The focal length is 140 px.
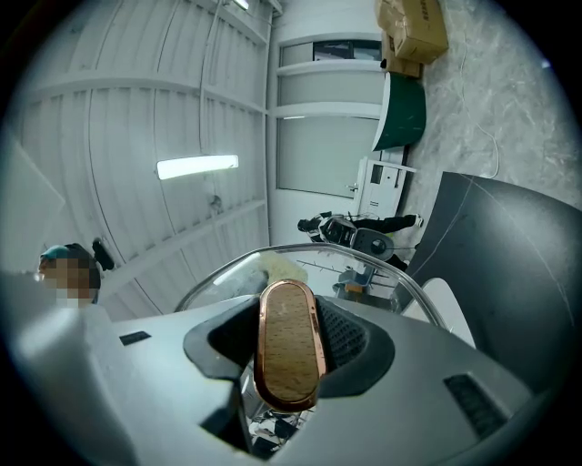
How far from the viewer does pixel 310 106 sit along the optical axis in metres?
2.056

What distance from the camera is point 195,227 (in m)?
1.773

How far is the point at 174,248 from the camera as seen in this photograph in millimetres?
1414

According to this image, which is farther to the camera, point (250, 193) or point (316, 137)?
point (250, 193)

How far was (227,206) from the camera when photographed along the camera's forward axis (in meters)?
2.348

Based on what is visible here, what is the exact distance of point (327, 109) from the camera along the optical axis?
6.461 ft

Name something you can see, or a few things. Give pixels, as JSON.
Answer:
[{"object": "scrubber", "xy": [290, 346]}, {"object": "glass dome", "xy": [364, 274]}]

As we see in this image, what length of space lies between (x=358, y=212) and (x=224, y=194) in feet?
7.420

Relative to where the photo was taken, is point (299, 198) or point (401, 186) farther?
point (299, 198)

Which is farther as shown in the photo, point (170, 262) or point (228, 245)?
point (228, 245)

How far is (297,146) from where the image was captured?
260.0 cm

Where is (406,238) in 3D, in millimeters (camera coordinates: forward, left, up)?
(1579, -1613, -113)

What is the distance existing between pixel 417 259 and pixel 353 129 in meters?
2.735

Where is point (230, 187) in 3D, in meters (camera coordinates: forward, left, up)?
(2.296, 1.078, 0.768)

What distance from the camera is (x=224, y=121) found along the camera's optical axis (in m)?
1.761

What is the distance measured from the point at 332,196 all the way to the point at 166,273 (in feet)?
10.104

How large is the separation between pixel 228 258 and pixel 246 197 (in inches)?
50.91

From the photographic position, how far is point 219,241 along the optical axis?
230.9 cm
